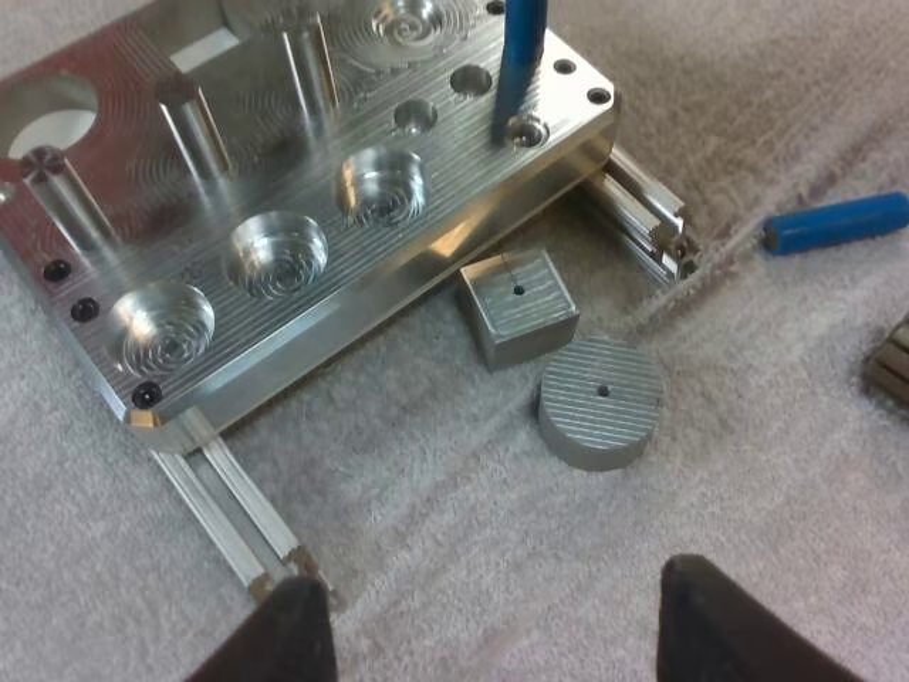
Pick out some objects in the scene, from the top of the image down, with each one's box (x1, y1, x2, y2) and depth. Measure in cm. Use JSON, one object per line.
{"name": "metal peg board", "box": [0, 0, 619, 453], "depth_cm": 35.2}
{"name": "metal peg", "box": [280, 14, 338, 128], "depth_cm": 34.2}
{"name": "metal peg", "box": [156, 74, 232, 179], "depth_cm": 32.0}
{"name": "metal peg", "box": [20, 146, 116, 251], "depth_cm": 30.7}
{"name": "blue cylinder", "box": [764, 192, 909, 256], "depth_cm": 40.2}
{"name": "metal cube", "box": [459, 250, 579, 371], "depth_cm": 36.3}

